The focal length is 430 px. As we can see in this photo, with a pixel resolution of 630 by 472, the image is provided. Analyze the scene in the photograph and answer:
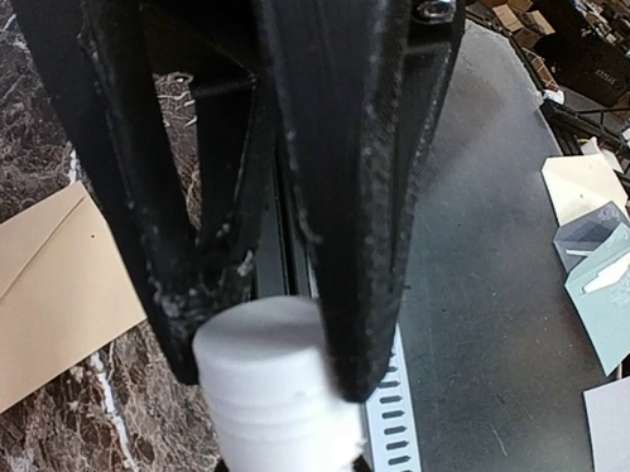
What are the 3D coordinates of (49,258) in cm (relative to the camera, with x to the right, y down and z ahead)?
(-16.7, 1.3, 23.8)

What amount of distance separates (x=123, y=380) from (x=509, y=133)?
527mm

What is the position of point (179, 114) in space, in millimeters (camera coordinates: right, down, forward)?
(-110, -101, 337)

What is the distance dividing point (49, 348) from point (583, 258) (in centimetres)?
53.3

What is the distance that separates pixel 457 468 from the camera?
0.280 metres

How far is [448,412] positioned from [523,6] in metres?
3.561

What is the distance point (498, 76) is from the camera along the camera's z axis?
1.988 ft

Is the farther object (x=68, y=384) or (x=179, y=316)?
(x=68, y=384)

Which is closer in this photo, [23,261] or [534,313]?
[23,261]

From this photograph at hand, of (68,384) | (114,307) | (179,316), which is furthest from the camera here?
(114,307)

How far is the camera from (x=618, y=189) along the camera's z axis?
0.560 meters

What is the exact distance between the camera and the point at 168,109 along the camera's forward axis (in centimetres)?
33.4

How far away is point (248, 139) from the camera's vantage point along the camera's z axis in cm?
8.6

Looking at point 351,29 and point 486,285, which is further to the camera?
point 486,285

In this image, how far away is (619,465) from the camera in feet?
1.105

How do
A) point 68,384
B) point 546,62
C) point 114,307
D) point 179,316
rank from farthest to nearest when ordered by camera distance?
point 546,62, point 114,307, point 68,384, point 179,316

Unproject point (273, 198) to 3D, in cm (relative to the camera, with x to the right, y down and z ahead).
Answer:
(-3.2, -2.8, 33.0)

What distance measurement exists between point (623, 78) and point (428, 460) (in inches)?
152.30

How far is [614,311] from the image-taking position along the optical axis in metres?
0.426

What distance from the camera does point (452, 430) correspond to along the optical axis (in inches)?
11.56

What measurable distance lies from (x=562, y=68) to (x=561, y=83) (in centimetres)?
15.2

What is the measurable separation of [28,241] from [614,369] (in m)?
0.557

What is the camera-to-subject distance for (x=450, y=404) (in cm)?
30.4
